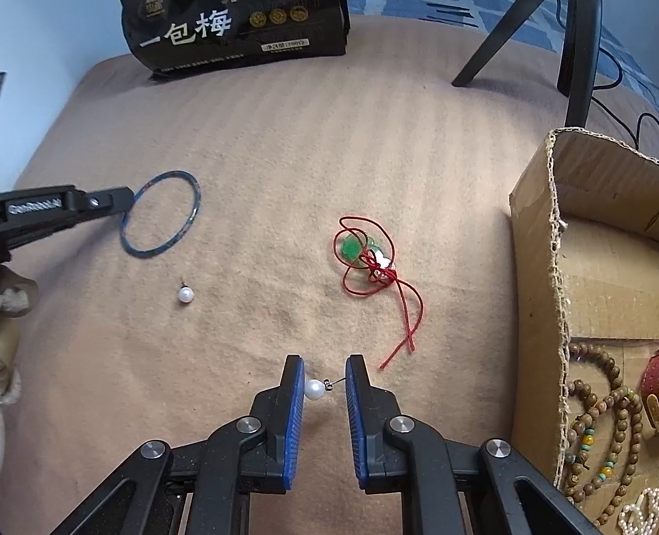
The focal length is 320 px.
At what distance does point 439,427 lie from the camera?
126 millimetres

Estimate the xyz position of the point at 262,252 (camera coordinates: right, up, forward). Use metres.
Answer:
(-0.038, 0.009, 0.175)

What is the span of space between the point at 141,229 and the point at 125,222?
0.075 ft

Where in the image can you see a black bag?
[234,16]

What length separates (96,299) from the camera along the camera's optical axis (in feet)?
0.589

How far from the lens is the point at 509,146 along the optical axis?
191mm

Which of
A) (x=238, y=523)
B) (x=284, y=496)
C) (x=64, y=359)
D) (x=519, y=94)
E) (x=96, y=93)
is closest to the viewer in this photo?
(x=238, y=523)

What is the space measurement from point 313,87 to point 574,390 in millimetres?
282

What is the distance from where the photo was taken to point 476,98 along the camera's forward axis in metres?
0.215

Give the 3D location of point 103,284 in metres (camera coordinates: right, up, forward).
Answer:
(-0.162, -0.010, 0.183)

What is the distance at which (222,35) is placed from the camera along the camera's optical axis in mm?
237

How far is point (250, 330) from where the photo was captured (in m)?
0.157

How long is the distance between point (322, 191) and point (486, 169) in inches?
4.30

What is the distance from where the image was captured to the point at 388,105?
0.712 ft

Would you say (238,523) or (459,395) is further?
(459,395)

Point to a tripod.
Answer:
(577,21)

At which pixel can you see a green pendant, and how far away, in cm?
[372, 261], 15.3 cm

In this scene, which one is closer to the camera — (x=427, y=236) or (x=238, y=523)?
(x=238, y=523)

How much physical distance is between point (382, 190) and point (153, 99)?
0.928 ft

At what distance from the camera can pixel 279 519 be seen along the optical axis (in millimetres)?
115

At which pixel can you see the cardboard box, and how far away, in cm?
(556, 251), 8.7 cm

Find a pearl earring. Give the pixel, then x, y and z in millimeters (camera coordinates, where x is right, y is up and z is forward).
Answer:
(314, 390), at (-6, -55, 132)
